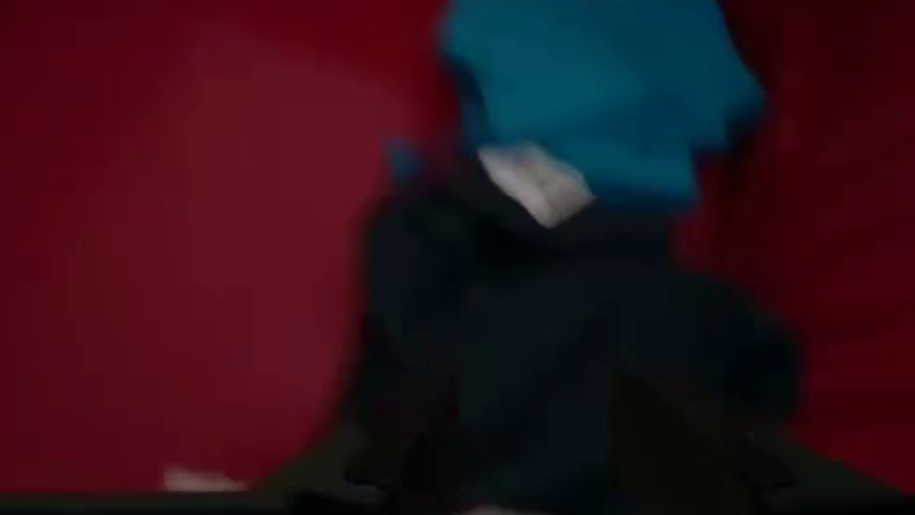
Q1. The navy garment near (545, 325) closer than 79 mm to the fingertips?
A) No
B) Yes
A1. A

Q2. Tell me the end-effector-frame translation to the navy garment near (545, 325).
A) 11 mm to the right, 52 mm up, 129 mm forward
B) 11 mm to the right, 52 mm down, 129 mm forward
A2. B

